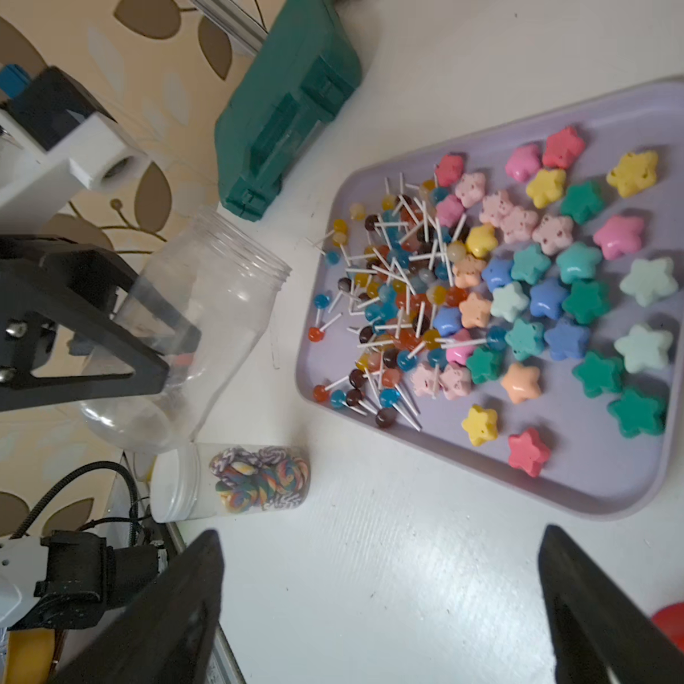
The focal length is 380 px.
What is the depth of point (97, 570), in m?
0.445
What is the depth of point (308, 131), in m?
0.459
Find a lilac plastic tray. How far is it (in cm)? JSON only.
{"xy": [602, 476], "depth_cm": 19.8}
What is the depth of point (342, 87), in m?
0.433
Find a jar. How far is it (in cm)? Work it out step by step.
Pixel: (219, 279)
Opposite edges: (109, 442), (246, 235)
Size in the image = √((246 - 109)² + (442 - 235)²) = 248 px
True size ≈ 14.3 cm
Depth = focal length × true size / size in the image = 380 × 14.3 / 248 = 21.9 cm
